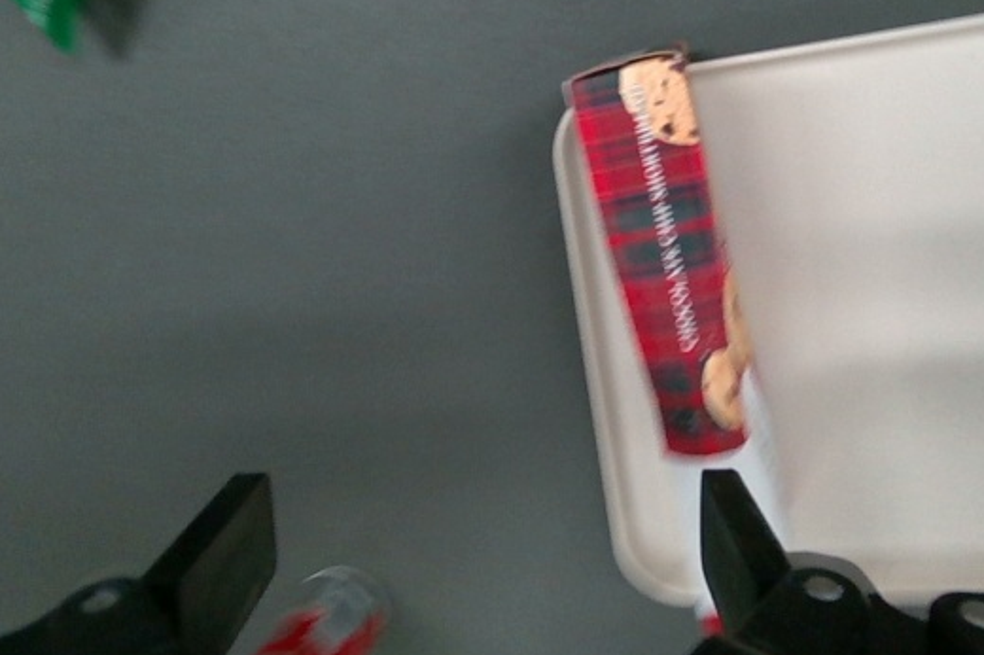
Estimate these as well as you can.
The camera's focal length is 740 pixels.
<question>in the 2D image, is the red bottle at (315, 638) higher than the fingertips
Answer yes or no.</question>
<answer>No.</answer>
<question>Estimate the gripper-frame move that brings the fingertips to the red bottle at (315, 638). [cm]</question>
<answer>10.5 cm left / 19.7 cm down / 19.8 cm forward.</answer>
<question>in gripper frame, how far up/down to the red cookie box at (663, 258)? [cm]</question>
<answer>3.2 cm up.</answer>
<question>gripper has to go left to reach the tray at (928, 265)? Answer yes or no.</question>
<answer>No.</answer>
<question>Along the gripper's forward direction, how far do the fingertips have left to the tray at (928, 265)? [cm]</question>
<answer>15.3 cm.</answer>
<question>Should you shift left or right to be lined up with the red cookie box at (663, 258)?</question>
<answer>Right.</answer>
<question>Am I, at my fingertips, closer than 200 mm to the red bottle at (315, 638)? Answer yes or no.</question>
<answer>No.</answer>
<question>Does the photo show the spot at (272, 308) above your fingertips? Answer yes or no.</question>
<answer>Yes.</answer>
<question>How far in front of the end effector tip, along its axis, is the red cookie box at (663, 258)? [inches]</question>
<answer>3.4 in.</answer>
